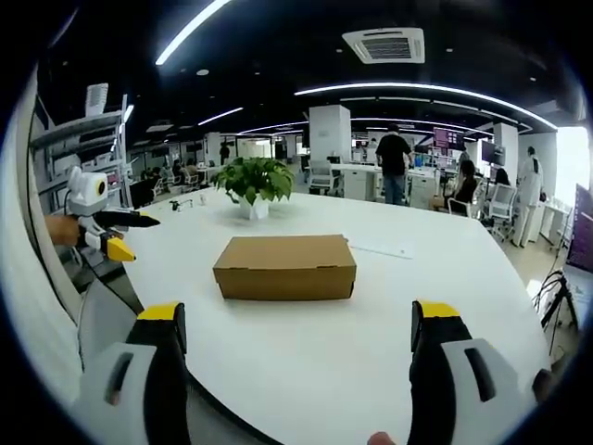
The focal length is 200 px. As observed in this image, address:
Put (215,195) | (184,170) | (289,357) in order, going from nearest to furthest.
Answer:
(289,357) → (215,195) → (184,170)

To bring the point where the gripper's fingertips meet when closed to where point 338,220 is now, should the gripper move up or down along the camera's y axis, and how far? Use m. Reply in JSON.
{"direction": "up", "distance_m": 0.052}

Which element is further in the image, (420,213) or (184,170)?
(184,170)

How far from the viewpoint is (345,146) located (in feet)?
18.092

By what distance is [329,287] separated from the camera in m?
0.386

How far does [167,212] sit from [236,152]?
501.6cm

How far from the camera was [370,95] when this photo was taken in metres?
4.204

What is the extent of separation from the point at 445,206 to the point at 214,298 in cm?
283.1

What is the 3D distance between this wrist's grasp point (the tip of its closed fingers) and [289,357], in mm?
222

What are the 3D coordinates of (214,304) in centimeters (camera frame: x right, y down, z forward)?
(-18.7, 19.3, 38.4)

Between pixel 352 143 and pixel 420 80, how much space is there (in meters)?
3.364

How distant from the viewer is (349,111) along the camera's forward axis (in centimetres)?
556.2

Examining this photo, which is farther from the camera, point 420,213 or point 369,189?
point 369,189

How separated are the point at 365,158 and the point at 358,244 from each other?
5415 millimetres

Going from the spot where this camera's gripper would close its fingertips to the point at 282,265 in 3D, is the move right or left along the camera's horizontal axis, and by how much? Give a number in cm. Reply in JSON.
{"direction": "left", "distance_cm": 4.1}

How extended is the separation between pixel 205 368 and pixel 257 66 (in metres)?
3.757

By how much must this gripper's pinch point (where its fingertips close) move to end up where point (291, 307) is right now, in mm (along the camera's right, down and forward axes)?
(-23, 130, 256)

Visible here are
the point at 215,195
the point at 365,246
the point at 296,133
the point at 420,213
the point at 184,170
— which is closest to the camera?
the point at 365,246

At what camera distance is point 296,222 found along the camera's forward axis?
85.2 cm

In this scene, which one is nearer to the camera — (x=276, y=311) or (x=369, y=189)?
(x=276, y=311)

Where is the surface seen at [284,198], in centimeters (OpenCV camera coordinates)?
(-8.0, -13.5, 127.5)

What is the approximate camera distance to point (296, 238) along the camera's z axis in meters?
0.492

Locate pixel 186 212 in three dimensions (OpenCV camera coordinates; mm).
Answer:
(-699, -42, 1097)

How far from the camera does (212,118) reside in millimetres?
5124

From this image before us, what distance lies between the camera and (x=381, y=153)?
2.616 m

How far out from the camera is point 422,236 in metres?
0.652

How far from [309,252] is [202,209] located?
969 mm
